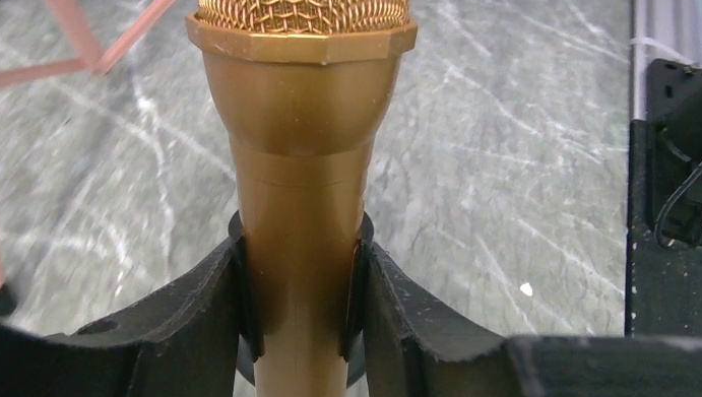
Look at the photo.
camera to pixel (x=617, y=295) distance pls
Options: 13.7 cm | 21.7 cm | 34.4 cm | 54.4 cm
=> 34.4 cm
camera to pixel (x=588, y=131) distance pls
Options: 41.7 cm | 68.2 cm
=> 41.7 cm
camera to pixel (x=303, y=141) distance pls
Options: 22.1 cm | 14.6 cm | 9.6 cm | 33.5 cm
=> 9.6 cm
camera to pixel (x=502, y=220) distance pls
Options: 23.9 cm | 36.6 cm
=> 36.6 cm
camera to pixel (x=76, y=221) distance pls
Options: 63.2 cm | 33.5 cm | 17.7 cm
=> 33.5 cm
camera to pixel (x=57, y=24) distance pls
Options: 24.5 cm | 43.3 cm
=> 43.3 cm
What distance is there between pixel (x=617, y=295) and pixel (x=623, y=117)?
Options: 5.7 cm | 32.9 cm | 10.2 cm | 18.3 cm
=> 18.3 cm
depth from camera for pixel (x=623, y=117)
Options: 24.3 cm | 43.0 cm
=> 43.0 cm
